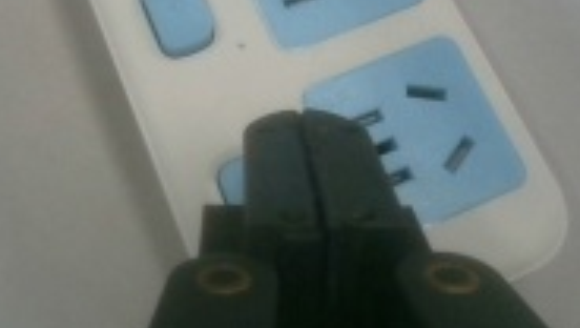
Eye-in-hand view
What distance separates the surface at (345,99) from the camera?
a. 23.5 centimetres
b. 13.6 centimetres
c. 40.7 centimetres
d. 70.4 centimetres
b. 13.6 centimetres
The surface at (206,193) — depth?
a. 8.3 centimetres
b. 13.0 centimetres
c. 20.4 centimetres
b. 13.0 centimetres
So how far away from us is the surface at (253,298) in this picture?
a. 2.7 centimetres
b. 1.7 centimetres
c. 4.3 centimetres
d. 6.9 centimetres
d. 6.9 centimetres
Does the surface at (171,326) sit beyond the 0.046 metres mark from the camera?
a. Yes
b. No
a. Yes
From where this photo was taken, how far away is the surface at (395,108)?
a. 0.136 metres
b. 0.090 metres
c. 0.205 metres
a. 0.136 metres
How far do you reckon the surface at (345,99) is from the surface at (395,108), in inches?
0.4 inches
